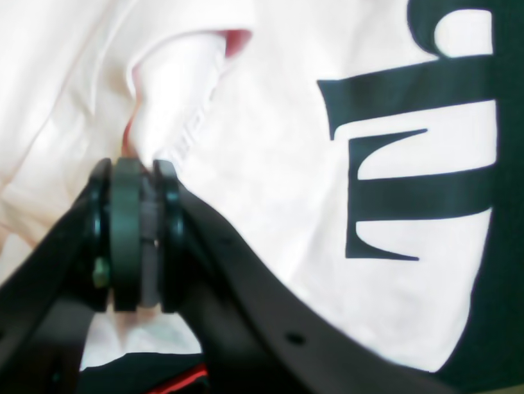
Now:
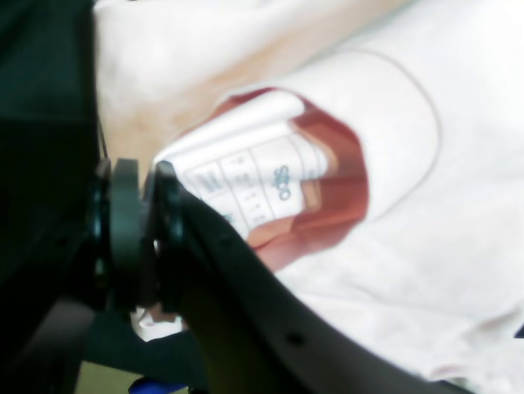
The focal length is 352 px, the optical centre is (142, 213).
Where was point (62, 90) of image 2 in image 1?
out of view
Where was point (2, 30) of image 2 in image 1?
out of view
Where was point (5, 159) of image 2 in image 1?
out of view
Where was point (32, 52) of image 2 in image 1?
out of view
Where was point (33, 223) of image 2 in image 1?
out of view
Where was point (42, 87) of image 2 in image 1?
out of view
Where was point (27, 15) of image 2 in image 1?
out of view
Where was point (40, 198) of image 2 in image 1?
out of view
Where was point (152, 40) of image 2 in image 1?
out of view
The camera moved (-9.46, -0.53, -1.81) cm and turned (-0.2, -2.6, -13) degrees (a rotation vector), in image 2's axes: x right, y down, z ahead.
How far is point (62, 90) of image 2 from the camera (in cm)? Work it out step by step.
Match in image 1: out of view, so can't triangulate
Depth by eye ≈ 21.5 cm
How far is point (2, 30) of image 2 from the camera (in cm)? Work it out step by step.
Match in image 1: out of view, so can't triangulate
Depth by eye ≈ 21.3 cm
